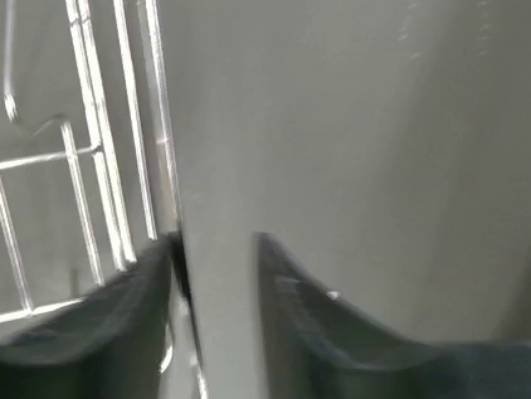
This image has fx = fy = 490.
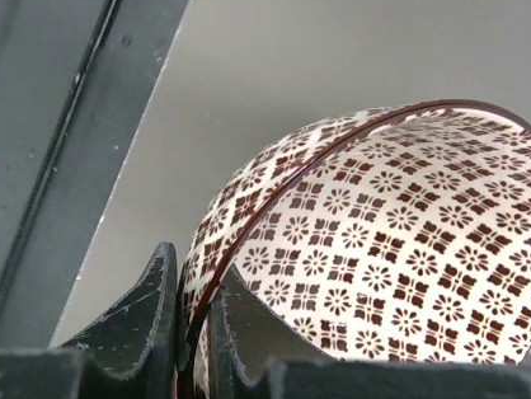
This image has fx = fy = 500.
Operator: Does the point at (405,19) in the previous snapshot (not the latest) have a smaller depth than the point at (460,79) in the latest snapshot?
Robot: yes
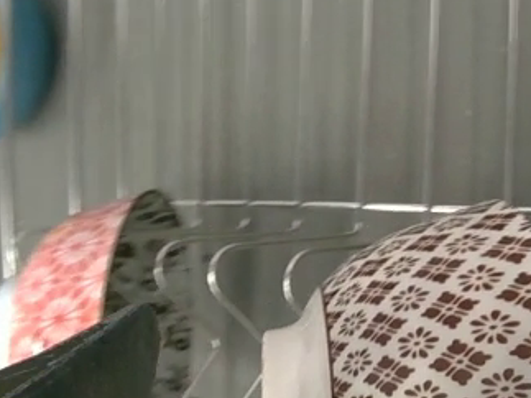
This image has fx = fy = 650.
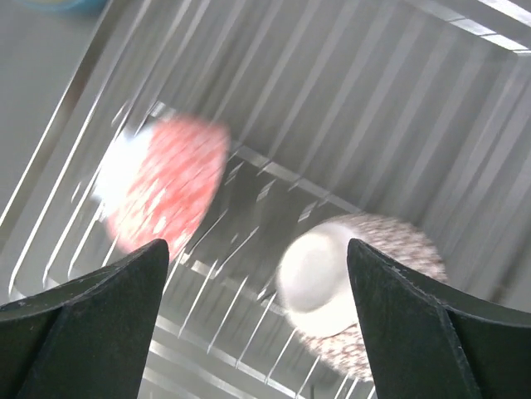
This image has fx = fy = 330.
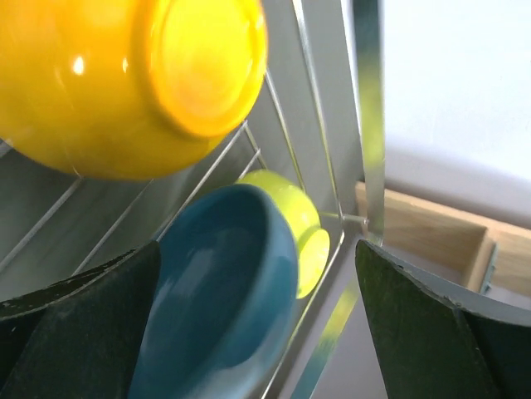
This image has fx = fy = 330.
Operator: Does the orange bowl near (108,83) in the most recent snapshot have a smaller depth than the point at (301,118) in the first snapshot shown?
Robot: yes
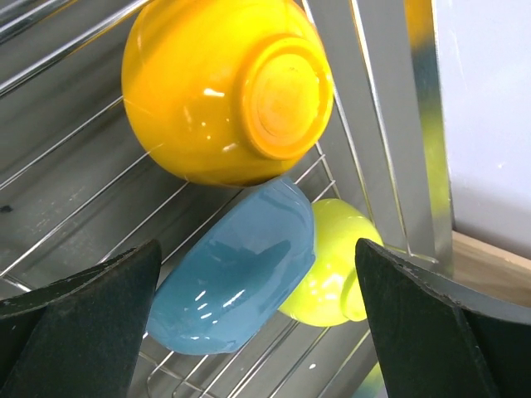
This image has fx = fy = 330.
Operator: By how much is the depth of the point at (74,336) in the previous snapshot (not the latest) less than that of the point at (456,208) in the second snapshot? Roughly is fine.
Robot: 9 centimetres
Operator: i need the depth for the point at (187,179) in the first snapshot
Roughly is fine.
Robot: 23 centimetres
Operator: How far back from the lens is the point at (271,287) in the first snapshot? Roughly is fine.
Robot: 10 centimetres
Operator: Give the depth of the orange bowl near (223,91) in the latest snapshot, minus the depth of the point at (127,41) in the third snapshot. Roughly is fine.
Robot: -26 centimetres
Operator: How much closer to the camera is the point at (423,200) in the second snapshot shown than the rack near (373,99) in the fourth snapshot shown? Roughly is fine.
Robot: 13 centimetres
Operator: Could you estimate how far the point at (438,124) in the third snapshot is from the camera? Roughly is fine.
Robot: 26 centimetres
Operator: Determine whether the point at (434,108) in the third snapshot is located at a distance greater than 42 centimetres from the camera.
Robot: no
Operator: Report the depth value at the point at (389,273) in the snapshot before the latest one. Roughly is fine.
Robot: 11 centimetres
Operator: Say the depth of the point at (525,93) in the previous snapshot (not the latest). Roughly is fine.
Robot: 32 centimetres
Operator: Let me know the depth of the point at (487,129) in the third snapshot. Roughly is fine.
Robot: 25 centimetres
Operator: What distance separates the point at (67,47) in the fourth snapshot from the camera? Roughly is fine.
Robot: 32 centimetres
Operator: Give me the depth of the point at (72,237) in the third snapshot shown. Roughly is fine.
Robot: 25 centimetres
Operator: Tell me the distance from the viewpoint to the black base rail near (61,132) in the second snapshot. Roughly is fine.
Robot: 27 centimetres
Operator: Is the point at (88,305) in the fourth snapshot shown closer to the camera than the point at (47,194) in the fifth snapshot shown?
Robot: yes
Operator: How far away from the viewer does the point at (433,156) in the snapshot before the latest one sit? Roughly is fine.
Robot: 46 centimetres
